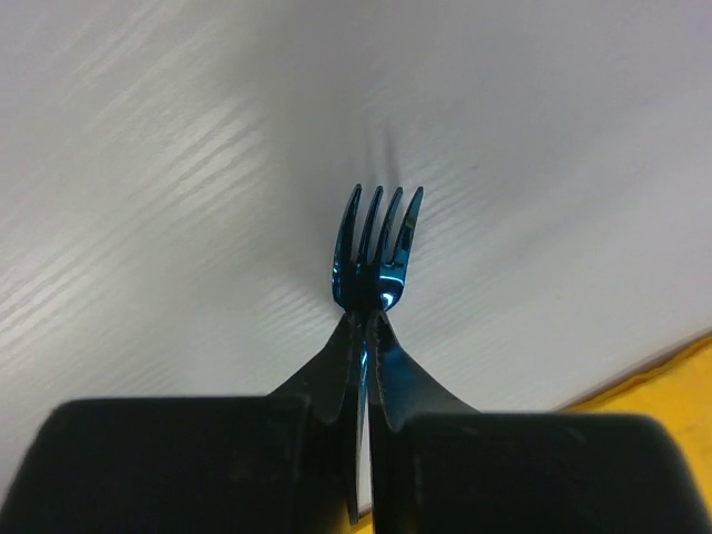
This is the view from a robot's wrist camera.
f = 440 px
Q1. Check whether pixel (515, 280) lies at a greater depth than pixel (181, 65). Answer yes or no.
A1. Yes.

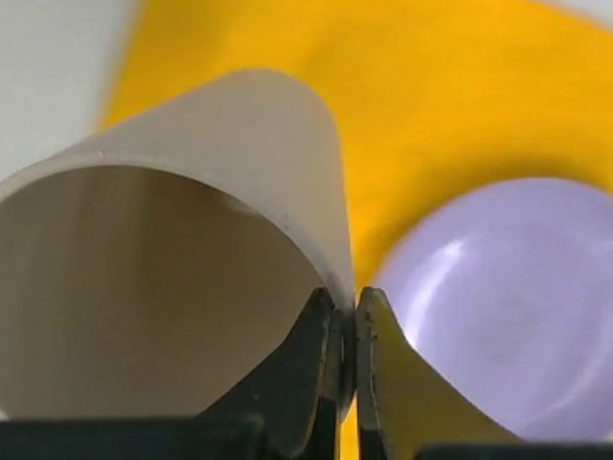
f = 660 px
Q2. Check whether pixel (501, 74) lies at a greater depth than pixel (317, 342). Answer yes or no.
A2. Yes.

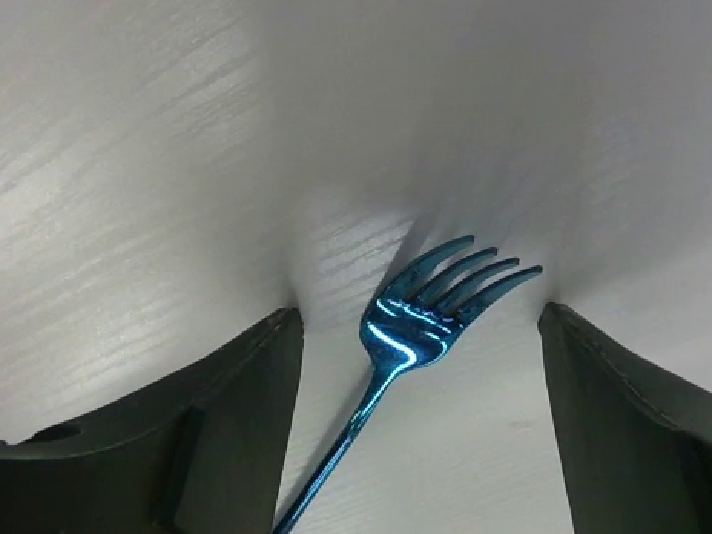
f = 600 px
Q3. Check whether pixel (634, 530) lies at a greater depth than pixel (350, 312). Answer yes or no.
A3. No.

